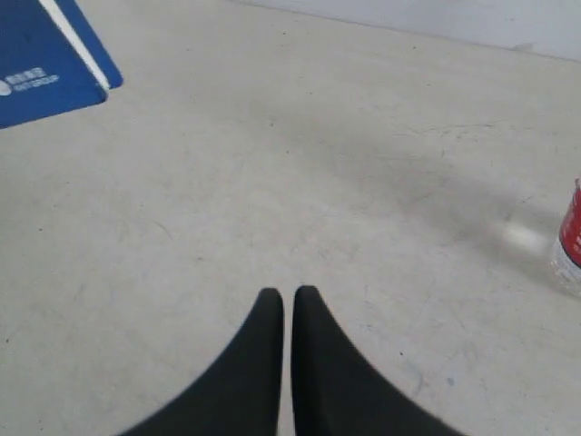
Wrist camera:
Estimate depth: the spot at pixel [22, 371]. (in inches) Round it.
It's 15 in away.

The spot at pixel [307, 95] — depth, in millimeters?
Close to 532 mm.

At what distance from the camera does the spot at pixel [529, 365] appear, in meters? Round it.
I'd say 0.29 m.

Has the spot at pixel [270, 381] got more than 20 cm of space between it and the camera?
No.

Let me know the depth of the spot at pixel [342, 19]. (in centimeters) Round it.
61 cm.

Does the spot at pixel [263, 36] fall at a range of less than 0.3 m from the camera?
No.

